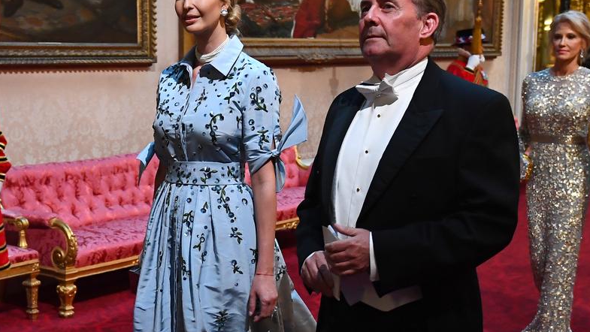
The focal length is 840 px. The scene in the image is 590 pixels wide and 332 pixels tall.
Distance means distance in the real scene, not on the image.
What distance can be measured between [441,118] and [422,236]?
308 mm

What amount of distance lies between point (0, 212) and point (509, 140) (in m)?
3.30

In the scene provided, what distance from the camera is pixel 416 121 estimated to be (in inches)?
83.8

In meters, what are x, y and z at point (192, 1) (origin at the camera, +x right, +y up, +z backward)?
(-0.33, 0.53, -2.74)

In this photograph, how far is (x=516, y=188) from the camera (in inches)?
86.0

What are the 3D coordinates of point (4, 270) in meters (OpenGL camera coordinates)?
(-1.60, -0.57, -4.79)

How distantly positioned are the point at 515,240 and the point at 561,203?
126 inches

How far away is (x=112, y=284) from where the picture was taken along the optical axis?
620cm

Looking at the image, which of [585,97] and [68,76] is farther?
[68,76]

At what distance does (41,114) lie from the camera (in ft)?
19.6

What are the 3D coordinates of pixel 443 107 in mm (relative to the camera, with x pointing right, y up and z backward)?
(381, 152, -2137)

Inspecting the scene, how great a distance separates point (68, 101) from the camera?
614cm

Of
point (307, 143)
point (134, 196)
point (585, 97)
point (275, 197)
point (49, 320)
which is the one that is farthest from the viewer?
point (307, 143)

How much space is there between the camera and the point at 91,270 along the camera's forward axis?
17.9ft

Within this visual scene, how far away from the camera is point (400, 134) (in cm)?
213

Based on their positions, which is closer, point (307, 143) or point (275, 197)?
point (275, 197)

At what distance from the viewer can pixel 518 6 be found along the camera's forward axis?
10442 millimetres

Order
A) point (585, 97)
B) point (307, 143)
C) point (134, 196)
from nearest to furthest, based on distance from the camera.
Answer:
point (585, 97) < point (134, 196) < point (307, 143)

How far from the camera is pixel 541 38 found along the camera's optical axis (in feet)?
36.2

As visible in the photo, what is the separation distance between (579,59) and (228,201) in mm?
2822

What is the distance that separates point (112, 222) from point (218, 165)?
344cm

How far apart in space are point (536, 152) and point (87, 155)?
3.38m

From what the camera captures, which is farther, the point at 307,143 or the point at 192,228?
the point at 307,143
